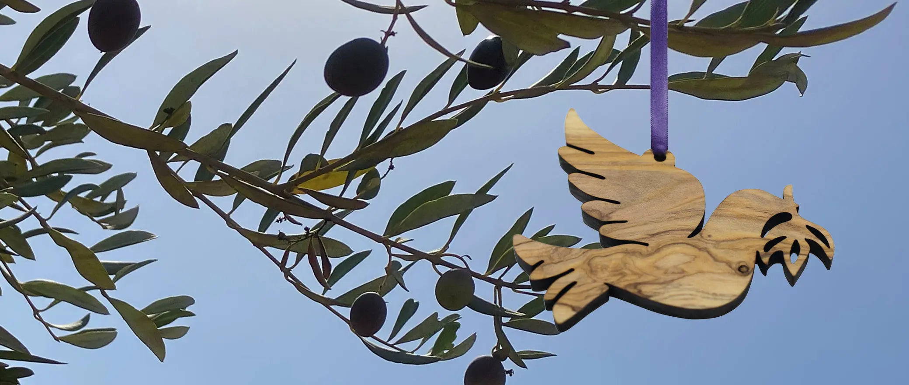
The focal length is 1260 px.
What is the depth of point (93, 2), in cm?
40.6
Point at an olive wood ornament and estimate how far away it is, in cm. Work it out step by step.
Location: (663, 238)
Edge pixels: (518, 235), (832, 248)
Apparent size = sqrt((832 - 518)**2 + (248 - 235)**2) = 314 px
Actual size ~ 8.7 cm
Depth = focal length * actual size / apparent size = 1260 * 8.7 / 314 = 34.9 cm
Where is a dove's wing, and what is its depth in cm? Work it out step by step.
Location: (628, 189)
Edge pixels: (559, 149), (699, 229)
Apparent size = sqrt((699 - 559)**2 + (229 - 149)**2) = 161 px
Actual size ~ 4.6 cm
Depth = focal length * actual size / apparent size = 1260 * 4.6 / 161 = 36.0 cm
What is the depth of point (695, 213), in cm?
35.6
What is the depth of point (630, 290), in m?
0.327
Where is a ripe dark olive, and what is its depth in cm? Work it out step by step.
Location: (356, 67)
Edge pixels: (328, 84), (386, 50)
Apparent size = sqrt((386 - 328)**2 + (84 - 50)**2) = 67 px
Actual size ~ 2.1 cm
Depth = focal length * actual size / apparent size = 1260 * 2.1 / 67 = 39.5 cm
